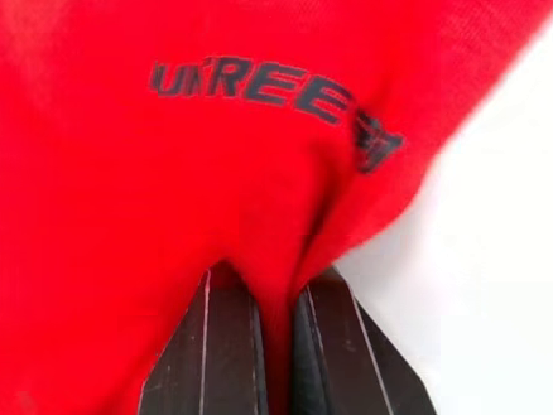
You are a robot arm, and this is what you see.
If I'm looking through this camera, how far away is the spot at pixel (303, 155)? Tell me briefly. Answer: Maybe 7.5 centimetres.
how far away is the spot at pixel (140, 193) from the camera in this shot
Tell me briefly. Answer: About 9.0 centimetres.
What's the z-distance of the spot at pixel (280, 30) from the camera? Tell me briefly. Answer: Maybe 7.9 centimetres.
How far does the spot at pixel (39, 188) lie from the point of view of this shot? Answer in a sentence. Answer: The depth is 9.2 centimetres.
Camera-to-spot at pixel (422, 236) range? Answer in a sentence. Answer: The camera is 9.3 centimetres from the spot at pixel (422, 236).
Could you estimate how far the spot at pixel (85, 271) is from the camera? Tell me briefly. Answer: Roughly 9.4 centimetres.
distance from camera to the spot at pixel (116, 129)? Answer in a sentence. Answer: The spot at pixel (116, 129) sits about 8.9 centimetres away.
